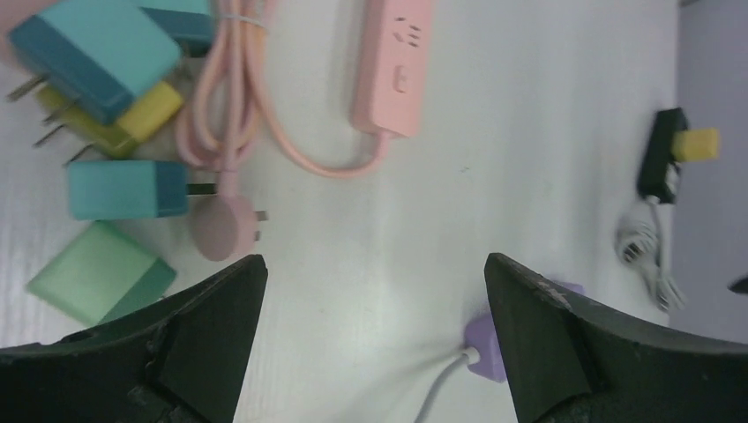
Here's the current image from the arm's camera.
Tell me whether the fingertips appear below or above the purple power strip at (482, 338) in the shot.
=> Above.
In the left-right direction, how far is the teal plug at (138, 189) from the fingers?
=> Left by 4.2 in.
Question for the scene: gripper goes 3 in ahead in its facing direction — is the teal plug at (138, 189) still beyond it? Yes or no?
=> No.
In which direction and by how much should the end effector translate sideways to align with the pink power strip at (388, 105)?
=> Right by 0.3 in.
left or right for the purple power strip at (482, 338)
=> Right.
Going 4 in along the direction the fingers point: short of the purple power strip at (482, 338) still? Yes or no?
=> No.
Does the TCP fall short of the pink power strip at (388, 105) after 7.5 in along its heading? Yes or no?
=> No.
